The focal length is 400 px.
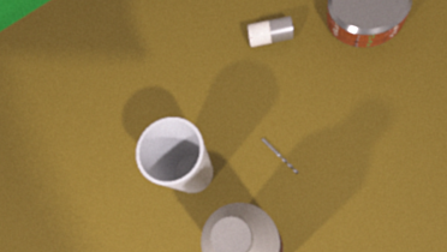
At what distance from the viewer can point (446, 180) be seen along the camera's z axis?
0.418 metres

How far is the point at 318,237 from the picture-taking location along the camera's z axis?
1.373ft

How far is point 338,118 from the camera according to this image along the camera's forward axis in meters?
0.459

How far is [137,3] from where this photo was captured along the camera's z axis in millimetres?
563

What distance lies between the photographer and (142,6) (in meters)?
0.560

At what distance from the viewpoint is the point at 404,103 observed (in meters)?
0.452

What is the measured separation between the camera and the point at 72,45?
0.560m
